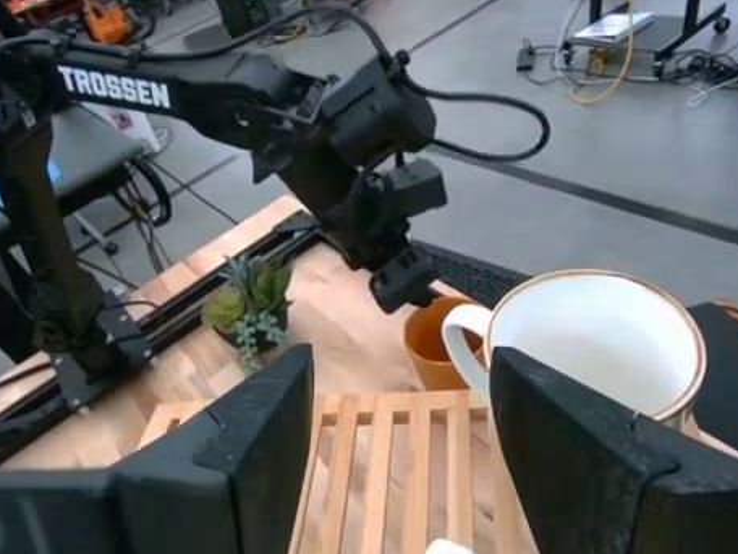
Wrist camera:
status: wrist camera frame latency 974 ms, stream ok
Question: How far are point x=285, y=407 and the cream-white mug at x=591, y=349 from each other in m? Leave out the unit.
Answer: 0.20

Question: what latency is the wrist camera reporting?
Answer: the wrist camera is reporting a latency of 974 ms.

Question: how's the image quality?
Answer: evenly lit, a bit soft and grainy

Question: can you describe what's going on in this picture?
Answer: a black robot arm reaches over a wooden table toward an orange-brown cup, with a small succulent plant nearby. in front, two dark gripper fingers frame a slatted wooden rack, and a white mug with a brown rim sits on the right. behind the table is a grey floor with cables and equipment.

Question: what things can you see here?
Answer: robot arm, succulent plant, two cups, slatted wooden rack, gripper fingers, cables

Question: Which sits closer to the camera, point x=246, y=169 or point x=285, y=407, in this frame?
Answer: point x=285, y=407

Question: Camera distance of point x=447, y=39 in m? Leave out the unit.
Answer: 3.57

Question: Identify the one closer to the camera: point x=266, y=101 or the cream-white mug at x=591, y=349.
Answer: cream-white mug at x=591, y=349

